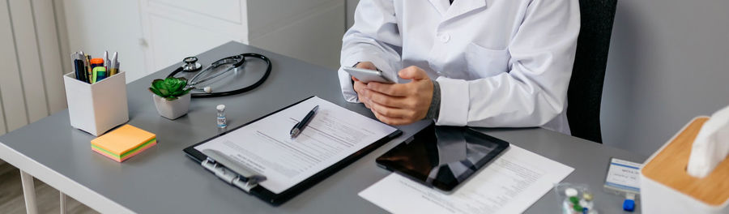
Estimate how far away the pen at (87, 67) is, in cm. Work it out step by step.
Opposite edges: (83, 51), (89, 83)
Physical size parallel to the image plane ≈ 5.5 cm
Size in the image = √((89 - 83)² + (83 - 51)²) = 33 px
Focal length ≈ 660 px
Depth = focal length · physical size / size in the image = 660 · 5.5 / 33 = 110.0 cm
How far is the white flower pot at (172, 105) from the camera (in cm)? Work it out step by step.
Opposite edges: (153, 100), (190, 100)
Physical size parallel to the image plane ≈ 6.8 cm
Size in the image = 190 - 153 = 37 px
Depth = focal length · physical size / size in the image = 660 · 6.8 / 37 = 121.3 cm
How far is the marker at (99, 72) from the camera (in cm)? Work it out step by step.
Opposite edges: (95, 58), (95, 82)
Physical size parallel to the image plane ≈ 4.2 cm
Size in the image = 82 - 58 = 24 px
Depth = focal length · physical size / size in the image = 660 · 4.2 / 24 = 115.5 cm
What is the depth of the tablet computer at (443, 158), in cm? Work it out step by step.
Opposite edges: (376, 162), (509, 144)
Physical size parallel to the image plane ≈ 21.5 cm
Size in the image = √((509 - 376)² + (162 - 144)²) = 134 px
Depth = focal length · physical size / size in the image = 660 · 21.5 / 134 = 105.9 cm
